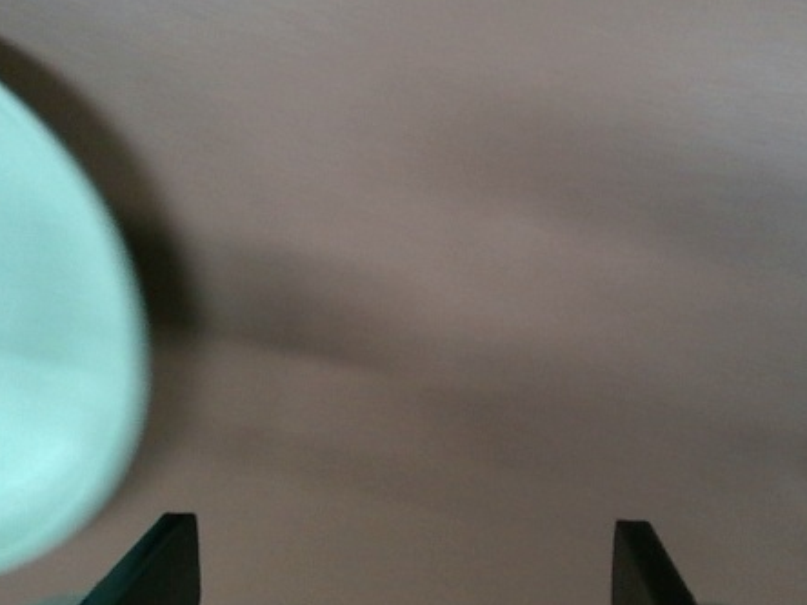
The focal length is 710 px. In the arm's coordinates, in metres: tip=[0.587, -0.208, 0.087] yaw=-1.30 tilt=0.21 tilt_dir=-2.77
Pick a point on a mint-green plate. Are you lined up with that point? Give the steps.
Mint-green plate: pixel (6, 340)
Spot straight below the gripper: (416, 393)
Offset right in the image: about -0.138 m
Offset up in the image: about 0.026 m
Image right, in the arm's axes = (cos(yaw), sin(yaw)) = (cos(-1.30), sin(-1.30)) = (0.267, -0.964)
Image up, in the arm's axes = (-sin(yaw), cos(yaw)) = (0.964, 0.267)
Move = offset right * image right + offset up * image up = -0.138 * (0.267, -0.964) + 0.026 * (0.964, 0.267) = (-0.012, 0.140) m
Target = tip + move = (0.587, -0.208) + (-0.012, 0.140) = (0.575, -0.068) m
Length of the move = sqrt((-0.012)^2 + 0.140^2) = 0.141 m
Lined up (within 0.02 m)? 0.141 >= 0.02, so no
